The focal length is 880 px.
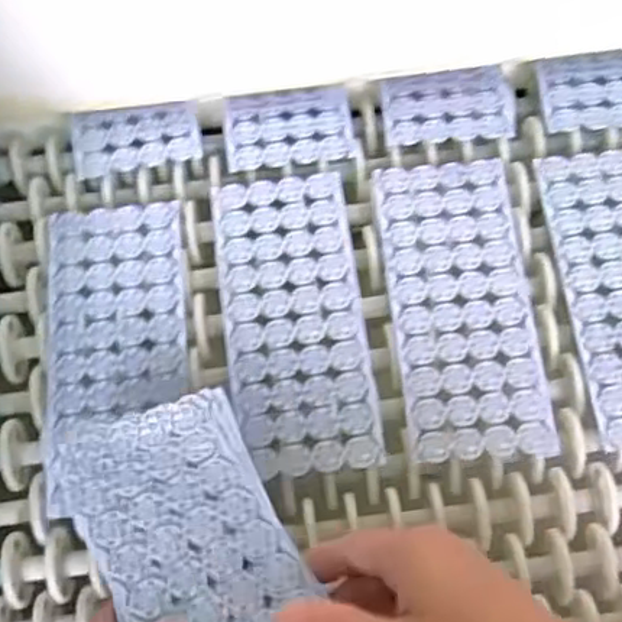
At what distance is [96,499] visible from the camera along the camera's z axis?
42.4cm

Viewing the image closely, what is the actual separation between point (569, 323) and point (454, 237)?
0.09m

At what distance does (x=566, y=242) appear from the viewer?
1.835ft

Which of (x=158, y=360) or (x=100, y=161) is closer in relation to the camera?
(x=158, y=360)

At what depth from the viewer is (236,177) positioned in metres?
0.60

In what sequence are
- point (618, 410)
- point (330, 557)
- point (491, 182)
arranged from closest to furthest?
point (330, 557) < point (618, 410) < point (491, 182)

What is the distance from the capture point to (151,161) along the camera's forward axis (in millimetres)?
603

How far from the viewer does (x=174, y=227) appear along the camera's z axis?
57.2 cm

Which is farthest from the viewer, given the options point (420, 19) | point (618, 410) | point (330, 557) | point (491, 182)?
point (420, 19)

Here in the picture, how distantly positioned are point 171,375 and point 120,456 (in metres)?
0.09

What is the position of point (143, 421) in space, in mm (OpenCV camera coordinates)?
(-87, 58, 456)

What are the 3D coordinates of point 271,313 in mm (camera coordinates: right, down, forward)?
(-24, 2, 539)

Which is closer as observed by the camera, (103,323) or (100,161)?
(103,323)

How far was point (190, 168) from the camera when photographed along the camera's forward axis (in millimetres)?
619

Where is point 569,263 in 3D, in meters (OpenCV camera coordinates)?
(0.160, -0.029, 0.551)

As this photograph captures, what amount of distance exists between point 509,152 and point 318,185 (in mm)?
131

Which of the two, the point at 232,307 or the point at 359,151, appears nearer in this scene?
the point at 232,307

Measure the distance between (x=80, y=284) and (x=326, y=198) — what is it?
16.5cm

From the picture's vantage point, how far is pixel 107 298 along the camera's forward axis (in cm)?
54.9

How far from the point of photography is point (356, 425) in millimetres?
505

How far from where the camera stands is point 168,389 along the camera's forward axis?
1.703 ft

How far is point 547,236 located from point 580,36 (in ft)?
0.77

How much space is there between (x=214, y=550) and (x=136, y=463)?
0.206 ft
